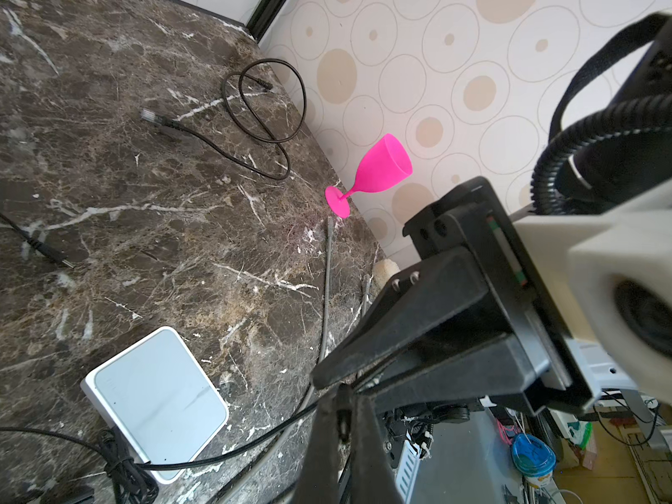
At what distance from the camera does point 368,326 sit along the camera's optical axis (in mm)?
141

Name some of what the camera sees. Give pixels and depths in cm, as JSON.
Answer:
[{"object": "small black plug", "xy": [342, 424], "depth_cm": 8.4}]

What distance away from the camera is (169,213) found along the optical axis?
33.5cm

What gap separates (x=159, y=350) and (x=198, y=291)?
7.9 centimetres

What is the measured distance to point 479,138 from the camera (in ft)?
1.886

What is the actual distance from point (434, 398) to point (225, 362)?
26.4cm

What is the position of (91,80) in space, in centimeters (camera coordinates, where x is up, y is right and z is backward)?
(18.6, -28.3, -33.3)

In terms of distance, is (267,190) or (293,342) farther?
(267,190)

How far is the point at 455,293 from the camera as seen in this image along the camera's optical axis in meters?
0.112

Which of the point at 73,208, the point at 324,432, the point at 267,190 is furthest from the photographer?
the point at 267,190

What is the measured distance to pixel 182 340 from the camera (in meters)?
0.271

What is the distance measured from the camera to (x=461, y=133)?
58.5 centimetres

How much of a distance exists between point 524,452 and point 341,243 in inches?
27.68

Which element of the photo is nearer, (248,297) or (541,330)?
(541,330)

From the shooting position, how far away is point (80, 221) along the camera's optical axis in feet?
0.885

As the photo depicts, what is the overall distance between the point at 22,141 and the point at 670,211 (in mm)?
420

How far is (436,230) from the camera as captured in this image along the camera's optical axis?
13.0cm

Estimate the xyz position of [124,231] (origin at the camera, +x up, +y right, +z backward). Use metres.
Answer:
(0.020, -0.216, -0.293)
